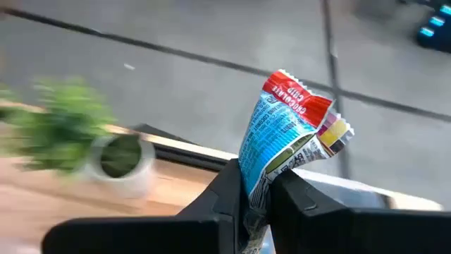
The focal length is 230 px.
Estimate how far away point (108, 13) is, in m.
2.05
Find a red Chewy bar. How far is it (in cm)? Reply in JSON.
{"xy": [311, 105], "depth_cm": 8.6}
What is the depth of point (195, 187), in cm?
38.1
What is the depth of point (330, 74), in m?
1.86
